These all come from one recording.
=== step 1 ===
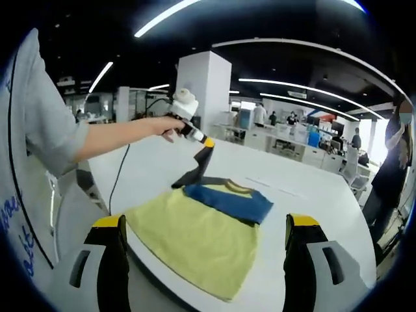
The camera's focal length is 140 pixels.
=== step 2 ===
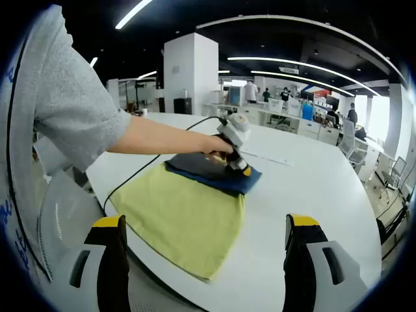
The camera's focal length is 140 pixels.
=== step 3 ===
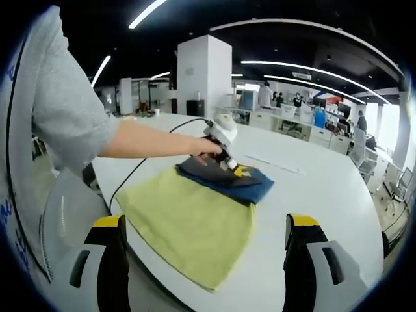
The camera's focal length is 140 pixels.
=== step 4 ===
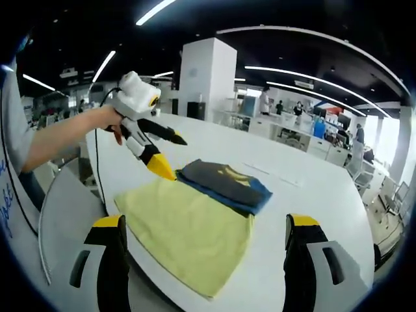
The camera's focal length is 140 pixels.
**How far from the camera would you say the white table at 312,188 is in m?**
0.46 m

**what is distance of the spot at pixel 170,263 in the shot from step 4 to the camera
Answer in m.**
0.20 m

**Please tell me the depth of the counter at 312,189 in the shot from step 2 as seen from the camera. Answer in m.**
0.36 m

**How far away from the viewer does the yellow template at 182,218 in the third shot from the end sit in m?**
0.30 m

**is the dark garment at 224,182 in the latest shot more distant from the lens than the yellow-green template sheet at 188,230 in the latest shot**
yes

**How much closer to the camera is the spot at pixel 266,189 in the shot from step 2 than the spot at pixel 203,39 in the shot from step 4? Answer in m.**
2.23 m

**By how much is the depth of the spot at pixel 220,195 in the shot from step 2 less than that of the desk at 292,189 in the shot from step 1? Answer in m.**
0.19 m

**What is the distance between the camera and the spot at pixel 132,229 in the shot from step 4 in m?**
0.26 m

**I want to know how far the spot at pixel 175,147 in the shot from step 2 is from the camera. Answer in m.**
0.28 m

